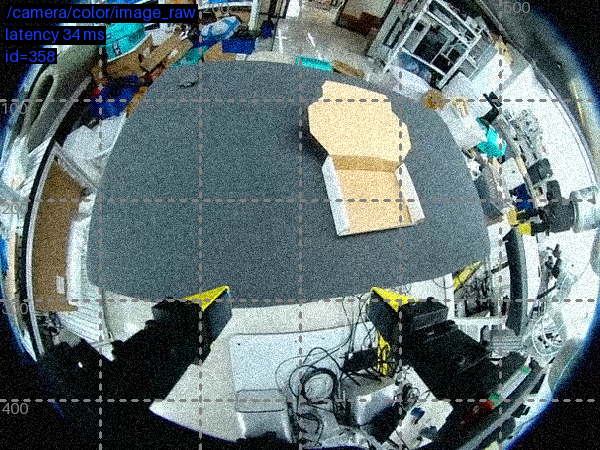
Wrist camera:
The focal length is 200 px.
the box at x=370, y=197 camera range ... 39 cm
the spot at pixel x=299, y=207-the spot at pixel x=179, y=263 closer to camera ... The spot at pixel x=179, y=263
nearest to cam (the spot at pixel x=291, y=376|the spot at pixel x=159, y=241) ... The spot at pixel x=159, y=241
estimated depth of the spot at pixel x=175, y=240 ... 28 cm
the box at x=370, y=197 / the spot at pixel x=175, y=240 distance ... 37 cm
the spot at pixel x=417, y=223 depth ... 40 cm
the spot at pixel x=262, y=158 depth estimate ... 36 cm
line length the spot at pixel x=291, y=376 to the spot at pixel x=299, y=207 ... 90 cm
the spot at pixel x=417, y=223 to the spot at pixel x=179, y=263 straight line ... 48 cm
